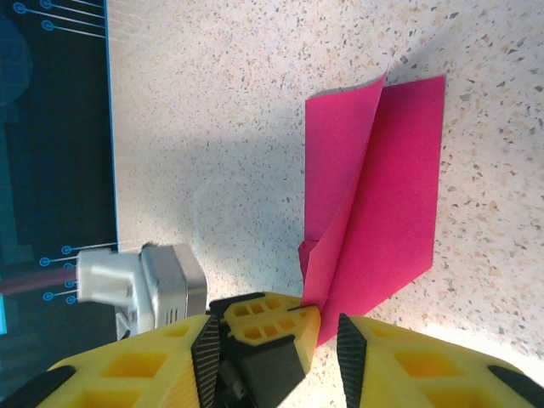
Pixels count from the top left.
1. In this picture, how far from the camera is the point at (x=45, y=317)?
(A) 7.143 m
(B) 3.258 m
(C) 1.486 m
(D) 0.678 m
D
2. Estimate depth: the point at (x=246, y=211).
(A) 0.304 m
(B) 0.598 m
A
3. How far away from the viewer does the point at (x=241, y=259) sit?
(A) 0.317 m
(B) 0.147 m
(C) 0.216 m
A
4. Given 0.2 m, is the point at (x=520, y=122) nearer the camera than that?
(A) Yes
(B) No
A
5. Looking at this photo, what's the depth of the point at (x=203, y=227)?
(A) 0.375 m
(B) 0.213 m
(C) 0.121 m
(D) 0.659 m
A
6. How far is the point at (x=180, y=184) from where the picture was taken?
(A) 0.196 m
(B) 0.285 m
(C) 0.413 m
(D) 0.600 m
C
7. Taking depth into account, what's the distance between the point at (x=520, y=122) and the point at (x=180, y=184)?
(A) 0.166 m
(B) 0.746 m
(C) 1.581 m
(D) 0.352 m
D
